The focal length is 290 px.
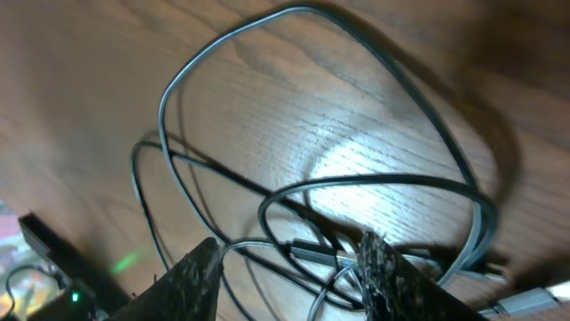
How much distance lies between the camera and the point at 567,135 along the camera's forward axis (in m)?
0.107

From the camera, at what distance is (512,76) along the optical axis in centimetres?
10.9

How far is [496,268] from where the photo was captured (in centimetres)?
13.7

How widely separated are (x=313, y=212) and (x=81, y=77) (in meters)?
0.246

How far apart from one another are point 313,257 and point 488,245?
9.7 centimetres

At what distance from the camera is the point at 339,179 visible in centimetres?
16.4

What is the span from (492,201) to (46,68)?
1.274ft

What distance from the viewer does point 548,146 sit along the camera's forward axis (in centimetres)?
11.1

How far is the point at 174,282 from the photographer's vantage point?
0.069 m

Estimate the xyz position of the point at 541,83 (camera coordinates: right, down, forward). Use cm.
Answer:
(9.6, -2.8, 10.6)

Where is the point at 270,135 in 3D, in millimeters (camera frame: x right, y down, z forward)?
(-7, -14, 178)

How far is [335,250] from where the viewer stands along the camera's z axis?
0.183 meters

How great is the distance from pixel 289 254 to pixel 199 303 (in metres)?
0.135

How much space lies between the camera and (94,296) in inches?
16.15

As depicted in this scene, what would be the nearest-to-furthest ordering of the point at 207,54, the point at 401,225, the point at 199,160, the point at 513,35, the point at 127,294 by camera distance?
1. the point at 513,35
2. the point at 401,225
3. the point at 207,54
4. the point at 199,160
5. the point at 127,294

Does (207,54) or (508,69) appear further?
(207,54)

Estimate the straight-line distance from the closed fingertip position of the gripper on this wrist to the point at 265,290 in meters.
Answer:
0.160

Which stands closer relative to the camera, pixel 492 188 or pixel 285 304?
pixel 492 188

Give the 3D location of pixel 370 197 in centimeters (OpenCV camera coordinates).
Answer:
(4.9, 2.1, 15.8)

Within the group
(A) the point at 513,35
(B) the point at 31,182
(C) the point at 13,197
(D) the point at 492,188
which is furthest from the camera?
(C) the point at 13,197

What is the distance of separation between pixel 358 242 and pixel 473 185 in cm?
7.1

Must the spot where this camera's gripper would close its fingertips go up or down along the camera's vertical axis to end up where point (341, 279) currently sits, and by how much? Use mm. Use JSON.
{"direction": "down", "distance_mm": 44}

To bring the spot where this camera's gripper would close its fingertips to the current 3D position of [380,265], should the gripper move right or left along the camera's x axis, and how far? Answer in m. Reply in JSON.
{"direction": "right", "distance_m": 0.026}

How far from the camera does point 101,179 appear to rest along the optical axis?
1.043 ft

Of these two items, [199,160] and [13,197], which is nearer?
[199,160]

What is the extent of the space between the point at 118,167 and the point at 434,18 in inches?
11.50

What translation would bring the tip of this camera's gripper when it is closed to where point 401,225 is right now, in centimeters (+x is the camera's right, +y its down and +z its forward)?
(6.4, 0.1, 6.0)
